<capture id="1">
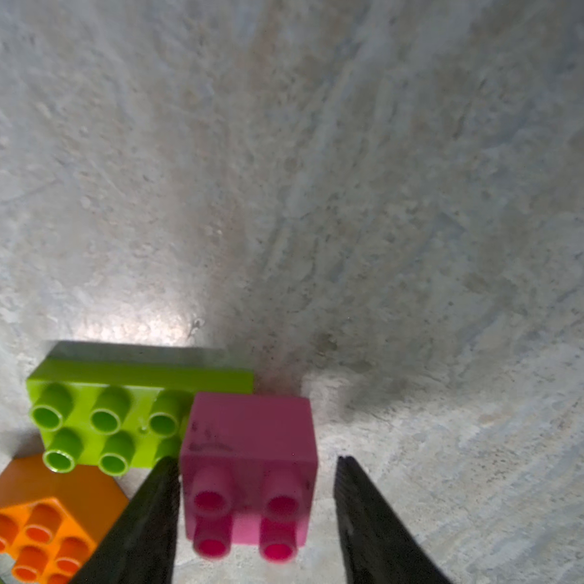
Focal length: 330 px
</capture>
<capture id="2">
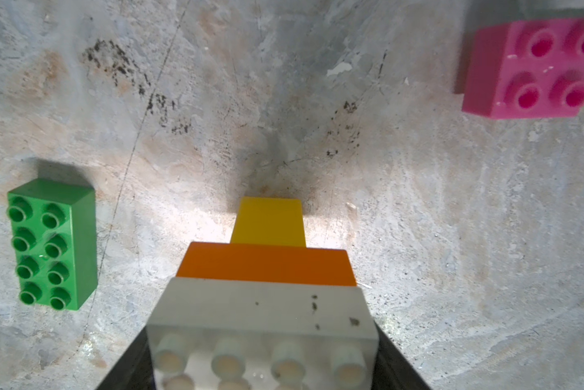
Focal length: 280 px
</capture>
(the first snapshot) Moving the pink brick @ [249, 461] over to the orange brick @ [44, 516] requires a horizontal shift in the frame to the left.
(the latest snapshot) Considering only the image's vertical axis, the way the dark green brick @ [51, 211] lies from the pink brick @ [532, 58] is down.
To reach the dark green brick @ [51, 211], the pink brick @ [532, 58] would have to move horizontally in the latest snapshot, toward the left.
